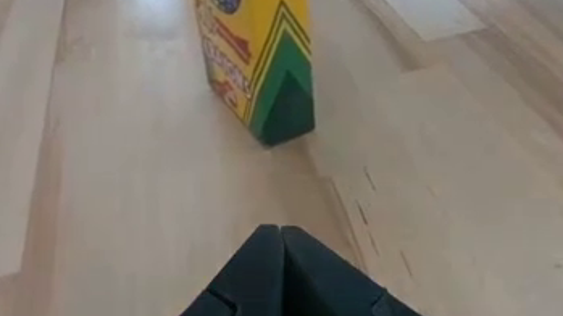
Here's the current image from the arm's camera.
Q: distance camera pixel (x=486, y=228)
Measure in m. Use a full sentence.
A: Pixel (x=486, y=228) sits 0.216 m from the camera.
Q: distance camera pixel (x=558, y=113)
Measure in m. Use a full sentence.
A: Pixel (x=558, y=113) sits 0.264 m from the camera.
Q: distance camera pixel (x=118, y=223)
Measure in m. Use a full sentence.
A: Pixel (x=118, y=223) sits 0.232 m from the camera.
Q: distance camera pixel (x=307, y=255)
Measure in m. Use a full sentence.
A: Pixel (x=307, y=255) sits 0.089 m from the camera.
